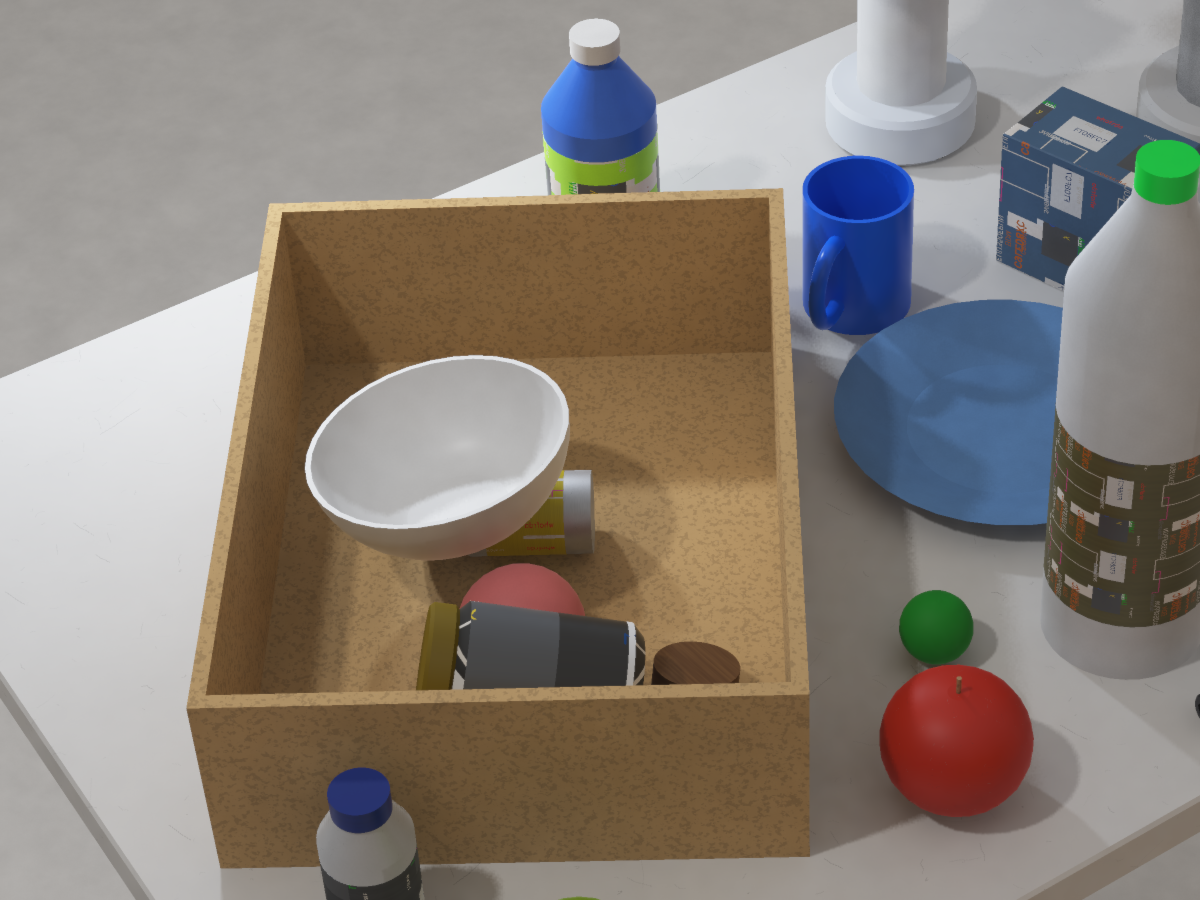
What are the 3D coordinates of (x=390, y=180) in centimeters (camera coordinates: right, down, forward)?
(-22.6, -29.1, 312.7)

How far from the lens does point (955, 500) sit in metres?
1.633

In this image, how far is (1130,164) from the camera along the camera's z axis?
1715mm

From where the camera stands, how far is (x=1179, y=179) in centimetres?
135.6

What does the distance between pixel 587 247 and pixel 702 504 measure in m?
0.170

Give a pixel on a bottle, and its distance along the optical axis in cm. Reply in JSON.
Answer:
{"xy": [1130, 435], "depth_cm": 142.7}

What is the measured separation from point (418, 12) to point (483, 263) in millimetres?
1710

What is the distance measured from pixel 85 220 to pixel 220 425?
1427 mm

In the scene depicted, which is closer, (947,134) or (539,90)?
(947,134)

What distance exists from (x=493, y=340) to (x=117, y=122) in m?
1.586

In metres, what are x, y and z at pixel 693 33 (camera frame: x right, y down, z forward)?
(0.107, -0.476, 3.306)

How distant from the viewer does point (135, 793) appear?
1.517 metres

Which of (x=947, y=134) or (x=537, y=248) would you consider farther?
(x=947, y=134)

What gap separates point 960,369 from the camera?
5.672 ft

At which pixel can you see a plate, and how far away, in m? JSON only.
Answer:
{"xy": [958, 409], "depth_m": 1.703}

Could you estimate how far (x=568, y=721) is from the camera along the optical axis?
1398mm

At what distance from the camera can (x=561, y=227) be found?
1.690 meters

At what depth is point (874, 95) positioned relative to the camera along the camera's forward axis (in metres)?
1.880

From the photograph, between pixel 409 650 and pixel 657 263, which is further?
pixel 657 263
